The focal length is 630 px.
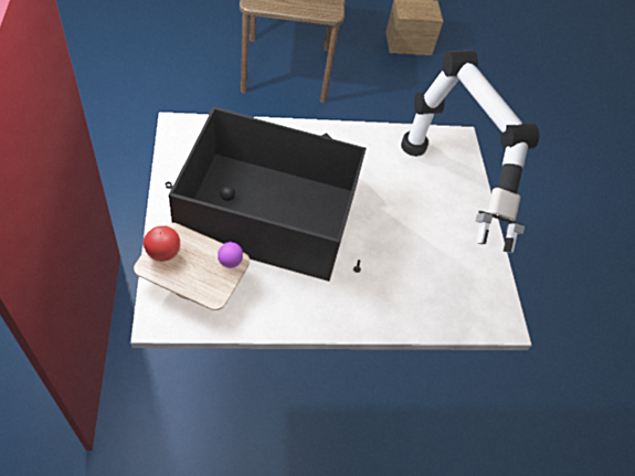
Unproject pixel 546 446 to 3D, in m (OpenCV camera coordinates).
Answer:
(0.783, 0.715, 2.161)

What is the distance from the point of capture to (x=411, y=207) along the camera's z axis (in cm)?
168.7

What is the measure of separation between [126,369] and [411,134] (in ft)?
4.05

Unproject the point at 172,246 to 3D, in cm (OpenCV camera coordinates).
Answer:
(-31.8, 1.9, 137.5)

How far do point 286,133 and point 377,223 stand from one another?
0.33m

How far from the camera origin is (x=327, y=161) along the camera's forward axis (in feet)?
5.32

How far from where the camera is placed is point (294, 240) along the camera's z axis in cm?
142.0

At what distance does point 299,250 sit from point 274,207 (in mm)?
223

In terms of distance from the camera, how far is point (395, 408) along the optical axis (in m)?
2.17

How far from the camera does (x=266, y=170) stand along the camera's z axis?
1695mm

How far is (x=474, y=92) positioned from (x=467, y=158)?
0.39 meters

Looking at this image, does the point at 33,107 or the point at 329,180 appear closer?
the point at 33,107

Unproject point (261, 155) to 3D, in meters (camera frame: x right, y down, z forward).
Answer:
(-0.149, -0.219, 1.664)

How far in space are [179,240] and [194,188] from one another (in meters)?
0.23

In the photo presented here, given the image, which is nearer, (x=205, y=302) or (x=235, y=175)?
(x=205, y=302)

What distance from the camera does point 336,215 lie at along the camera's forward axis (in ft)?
5.37

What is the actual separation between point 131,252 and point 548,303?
1.64 m

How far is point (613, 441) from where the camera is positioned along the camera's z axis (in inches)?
86.71

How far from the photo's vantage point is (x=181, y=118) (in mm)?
1771

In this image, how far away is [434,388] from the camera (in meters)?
2.23
